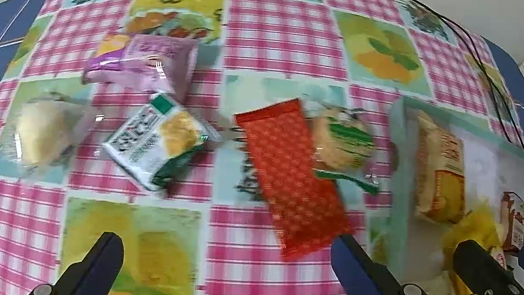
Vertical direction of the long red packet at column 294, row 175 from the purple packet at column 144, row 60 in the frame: down
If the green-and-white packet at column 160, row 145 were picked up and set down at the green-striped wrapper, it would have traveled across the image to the right.
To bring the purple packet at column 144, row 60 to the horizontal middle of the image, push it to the right.
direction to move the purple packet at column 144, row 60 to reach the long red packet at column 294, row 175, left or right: right
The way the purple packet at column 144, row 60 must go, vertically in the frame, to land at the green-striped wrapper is down.
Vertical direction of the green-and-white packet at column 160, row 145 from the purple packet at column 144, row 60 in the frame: down
